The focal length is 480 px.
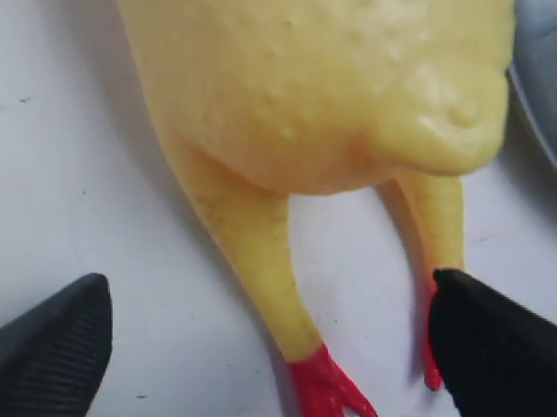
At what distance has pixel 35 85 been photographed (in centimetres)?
13.5

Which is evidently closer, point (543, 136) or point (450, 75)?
point (450, 75)

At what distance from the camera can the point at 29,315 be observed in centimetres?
9.1

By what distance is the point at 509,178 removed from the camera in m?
0.179

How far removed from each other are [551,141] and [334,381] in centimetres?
10.8

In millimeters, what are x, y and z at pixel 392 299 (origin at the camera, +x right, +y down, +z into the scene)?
(41, 33, 175)

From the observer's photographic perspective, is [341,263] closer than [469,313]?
No

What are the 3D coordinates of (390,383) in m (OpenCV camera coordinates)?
(0.041, 0.064, 0.180)

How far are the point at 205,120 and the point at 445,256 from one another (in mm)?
103

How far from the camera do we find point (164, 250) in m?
0.152

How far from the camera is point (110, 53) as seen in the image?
0.455ft

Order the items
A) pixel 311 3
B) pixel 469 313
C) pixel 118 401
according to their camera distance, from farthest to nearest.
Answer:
pixel 118 401 > pixel 469 313 > pixel 311 3

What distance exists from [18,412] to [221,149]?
2.31 inches

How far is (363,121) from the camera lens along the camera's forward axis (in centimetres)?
8.1

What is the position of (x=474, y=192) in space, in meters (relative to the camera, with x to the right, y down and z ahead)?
(0.071, -0.006, 0.177)

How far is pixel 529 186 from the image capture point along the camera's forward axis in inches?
7.17

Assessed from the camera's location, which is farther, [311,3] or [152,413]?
[152,413]

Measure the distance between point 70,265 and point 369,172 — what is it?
3.87 inches

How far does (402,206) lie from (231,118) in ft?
0.314

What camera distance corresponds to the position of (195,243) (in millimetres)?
154

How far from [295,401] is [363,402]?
2.4 centimetres

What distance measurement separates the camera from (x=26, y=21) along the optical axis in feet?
0.433

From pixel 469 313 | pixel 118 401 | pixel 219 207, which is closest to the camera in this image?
pixel 469 313
